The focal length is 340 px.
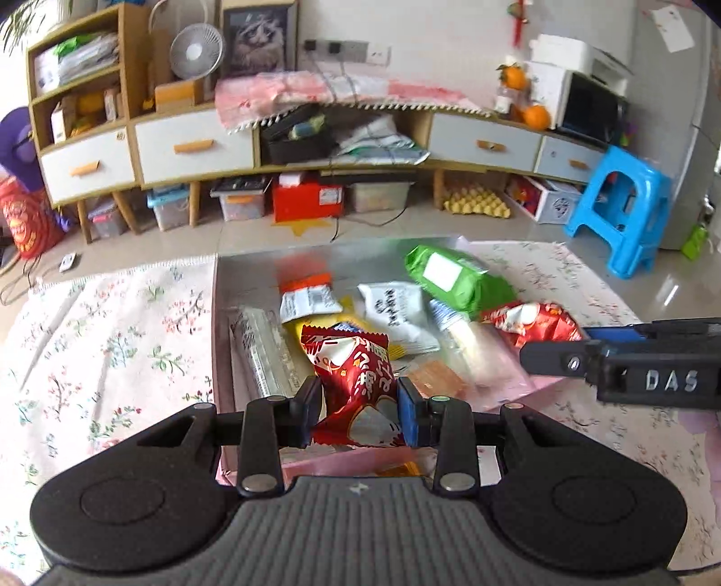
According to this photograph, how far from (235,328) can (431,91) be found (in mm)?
1027

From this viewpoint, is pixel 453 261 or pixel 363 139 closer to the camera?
pixel 453 261

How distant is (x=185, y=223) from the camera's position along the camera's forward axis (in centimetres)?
101.4

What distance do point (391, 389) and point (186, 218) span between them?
3.609 feet

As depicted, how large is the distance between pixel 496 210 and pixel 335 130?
0.690 meters

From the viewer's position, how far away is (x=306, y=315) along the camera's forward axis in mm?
262

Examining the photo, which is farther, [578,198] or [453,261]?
[578,198]

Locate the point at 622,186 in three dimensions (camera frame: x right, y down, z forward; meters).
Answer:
(1.248, -0.563, 1.133)

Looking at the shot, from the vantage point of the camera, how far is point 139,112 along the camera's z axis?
73.4 centimetres

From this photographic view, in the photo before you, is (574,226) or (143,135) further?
(574,226)

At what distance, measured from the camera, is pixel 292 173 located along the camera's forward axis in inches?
38.82

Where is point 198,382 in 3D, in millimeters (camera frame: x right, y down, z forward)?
(-122, 58, 234)

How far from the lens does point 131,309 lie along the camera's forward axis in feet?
0.912

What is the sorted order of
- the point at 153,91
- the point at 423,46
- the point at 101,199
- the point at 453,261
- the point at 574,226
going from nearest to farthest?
1. the point at 453,261
2. the point at 153,91
3. the point at 101,199
4. the point at 423,46
5. the point at 574,226

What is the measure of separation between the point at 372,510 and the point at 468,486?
2.0cm

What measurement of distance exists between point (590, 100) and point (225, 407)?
1483 millimetres

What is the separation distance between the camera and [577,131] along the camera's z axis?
98.4 cm

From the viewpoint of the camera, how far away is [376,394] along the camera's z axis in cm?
13.6

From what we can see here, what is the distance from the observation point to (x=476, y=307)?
0.249 m

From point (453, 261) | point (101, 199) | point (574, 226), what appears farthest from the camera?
point (574, 226)

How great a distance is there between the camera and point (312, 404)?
120 millimetres

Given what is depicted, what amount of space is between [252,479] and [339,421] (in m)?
0.070

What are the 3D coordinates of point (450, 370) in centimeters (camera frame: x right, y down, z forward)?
(6.9, 4.7, 23.8)
